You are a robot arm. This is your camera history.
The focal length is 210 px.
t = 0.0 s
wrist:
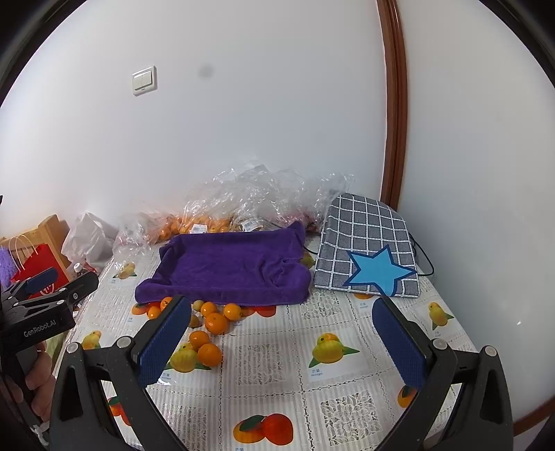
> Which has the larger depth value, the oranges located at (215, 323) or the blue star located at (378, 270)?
The blue star
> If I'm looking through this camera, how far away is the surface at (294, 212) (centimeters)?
58.3 centimeters
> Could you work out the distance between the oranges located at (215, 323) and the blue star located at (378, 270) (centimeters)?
35.2 centimeters
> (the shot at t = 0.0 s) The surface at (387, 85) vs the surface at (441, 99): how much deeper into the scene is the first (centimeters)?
16.0 centimeters
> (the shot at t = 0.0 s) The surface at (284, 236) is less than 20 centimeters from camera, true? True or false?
False
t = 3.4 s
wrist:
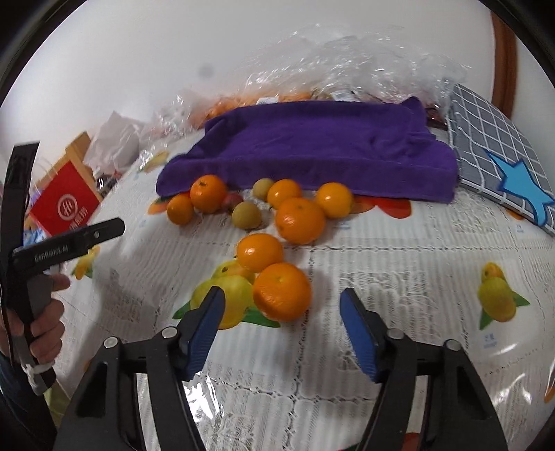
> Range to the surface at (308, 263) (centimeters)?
17.1 centimeters
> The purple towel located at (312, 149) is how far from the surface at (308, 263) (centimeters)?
17.3 centimeters
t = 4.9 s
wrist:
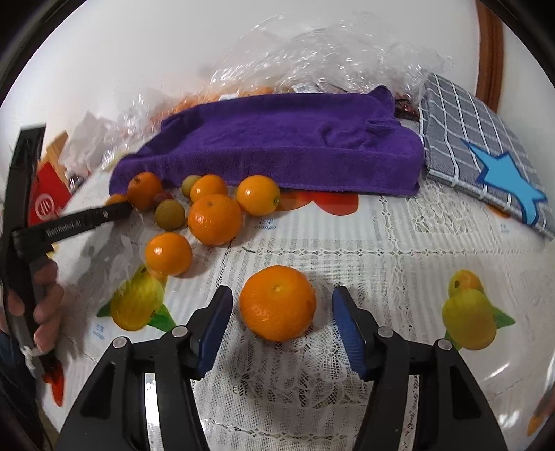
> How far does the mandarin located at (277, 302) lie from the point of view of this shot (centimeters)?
9.8 centimeters
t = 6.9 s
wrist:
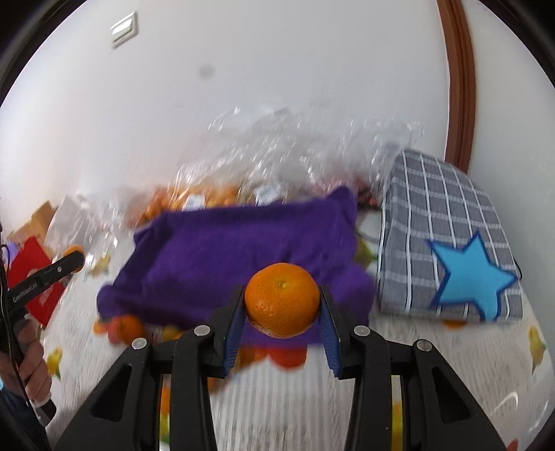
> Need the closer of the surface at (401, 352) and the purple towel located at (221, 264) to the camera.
The surface at (401, 352)
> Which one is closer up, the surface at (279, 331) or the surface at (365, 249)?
The surface at (279, 331)
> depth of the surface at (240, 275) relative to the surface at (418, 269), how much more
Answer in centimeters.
5.7 centimeters
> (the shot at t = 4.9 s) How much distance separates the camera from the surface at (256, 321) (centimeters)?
9.8 centimeters
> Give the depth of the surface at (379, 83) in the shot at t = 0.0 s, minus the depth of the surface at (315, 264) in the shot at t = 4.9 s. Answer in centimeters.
38.1 centimeters
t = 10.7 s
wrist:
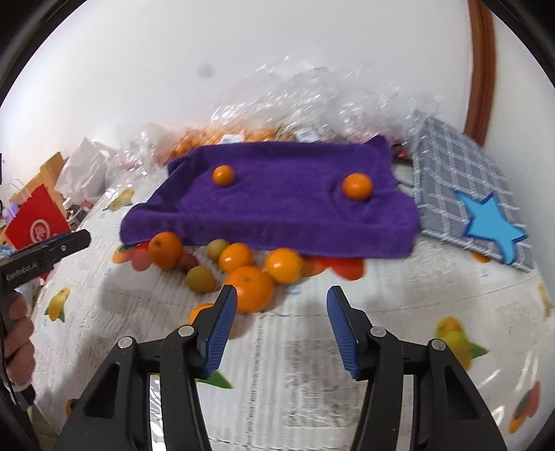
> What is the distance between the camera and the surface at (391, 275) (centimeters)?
19.5 centimeters
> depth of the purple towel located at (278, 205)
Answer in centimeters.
27.8 centimeters
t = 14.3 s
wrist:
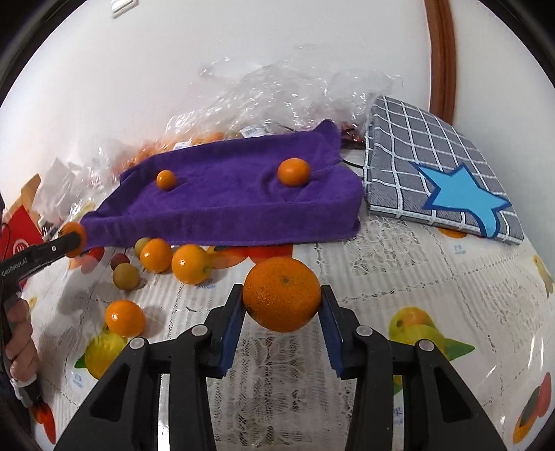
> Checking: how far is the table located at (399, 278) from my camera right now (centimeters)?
15.5 centimeters
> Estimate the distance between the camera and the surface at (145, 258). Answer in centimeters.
16.8 centimeters
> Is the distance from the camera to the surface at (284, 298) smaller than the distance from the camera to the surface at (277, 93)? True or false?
True
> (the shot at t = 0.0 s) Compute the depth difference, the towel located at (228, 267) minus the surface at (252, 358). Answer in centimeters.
19.0 centimeters
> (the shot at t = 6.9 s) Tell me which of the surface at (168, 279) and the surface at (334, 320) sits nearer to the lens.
The surface at (334, 320)
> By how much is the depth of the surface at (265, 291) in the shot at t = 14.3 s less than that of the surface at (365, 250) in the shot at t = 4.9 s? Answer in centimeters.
4.5 centimeters
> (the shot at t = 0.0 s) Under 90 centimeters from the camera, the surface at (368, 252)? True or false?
True
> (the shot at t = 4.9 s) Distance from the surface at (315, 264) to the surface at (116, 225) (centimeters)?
22.1 centimeters
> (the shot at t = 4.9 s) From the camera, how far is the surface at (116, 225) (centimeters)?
19.2 centimeters
